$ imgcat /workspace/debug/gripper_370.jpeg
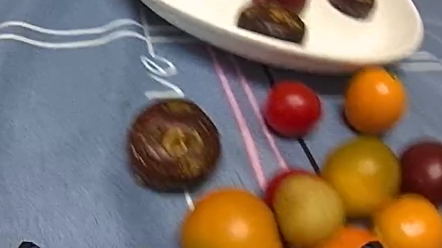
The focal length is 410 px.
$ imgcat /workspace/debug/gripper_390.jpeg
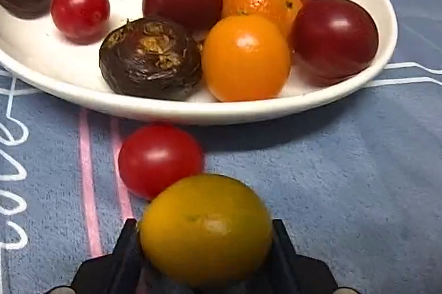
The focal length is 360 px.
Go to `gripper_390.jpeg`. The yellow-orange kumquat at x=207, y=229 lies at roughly 3.8 in from the camera.
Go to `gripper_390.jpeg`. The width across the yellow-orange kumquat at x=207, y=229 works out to 1.5 in.
